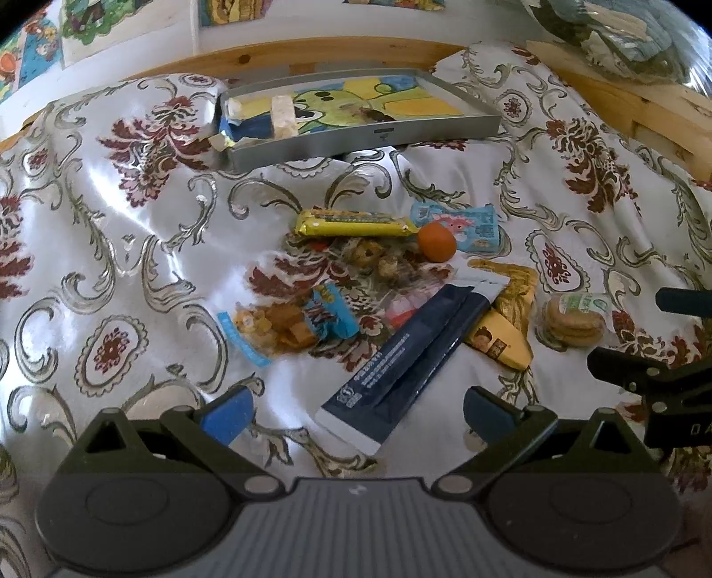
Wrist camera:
**Please report the distance between the lens and the long dark blue packet.**
19.0 cm

**Give the pixel coordinates of a light blue pouch.**
(x=471, y=225)

**How far is the point at (x=492, y=139) from me, looking through this camera?**
37.3 cm

**How far away from the viewer does the point at (x=417, y=419) sit?**
16.5 cm

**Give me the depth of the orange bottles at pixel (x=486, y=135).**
no orange bottles in view

**Find a blue chip packet and give the pixel.**
(x=289, y=325)

**Give me the depth of the yellow-brown pouch at pixel (x=507, y=320).**
21.5 cm

